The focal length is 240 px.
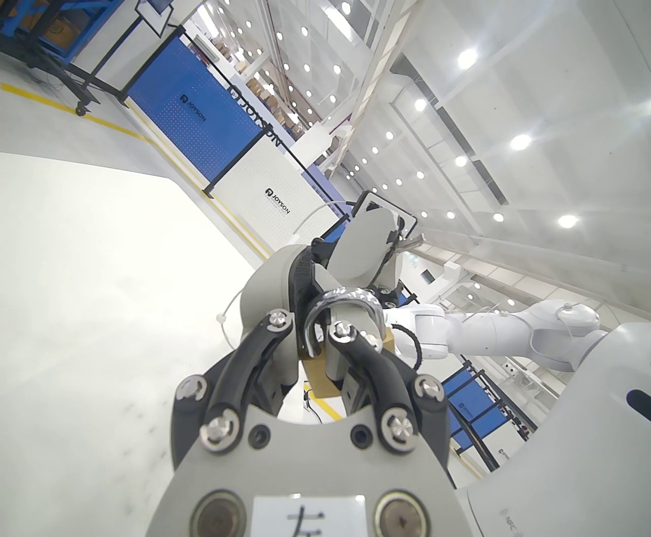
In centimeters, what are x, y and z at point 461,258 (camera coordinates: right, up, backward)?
(396.9, 30.4, -655.8)

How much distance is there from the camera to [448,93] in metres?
4.443

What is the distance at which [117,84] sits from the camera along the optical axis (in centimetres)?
262.9

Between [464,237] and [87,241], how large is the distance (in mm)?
7856

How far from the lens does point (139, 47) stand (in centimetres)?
243.8

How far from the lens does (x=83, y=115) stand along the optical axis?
5.946 feet

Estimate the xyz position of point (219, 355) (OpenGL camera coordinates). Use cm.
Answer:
(-14.9, -13.3, -37.1)

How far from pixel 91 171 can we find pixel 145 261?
0.666ft

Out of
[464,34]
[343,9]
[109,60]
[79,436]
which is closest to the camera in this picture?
[79,436]

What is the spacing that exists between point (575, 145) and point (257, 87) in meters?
6.966

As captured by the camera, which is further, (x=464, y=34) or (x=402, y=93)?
(x=402, y=93)

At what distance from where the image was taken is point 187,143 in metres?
3.005

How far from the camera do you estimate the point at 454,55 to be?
3796 millimetres

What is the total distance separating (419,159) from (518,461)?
7.102 metres

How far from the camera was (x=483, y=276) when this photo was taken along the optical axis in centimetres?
605.9

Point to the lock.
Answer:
(346, 296)

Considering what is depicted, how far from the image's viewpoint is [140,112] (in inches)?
114.38

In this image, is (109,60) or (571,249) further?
(571,249)
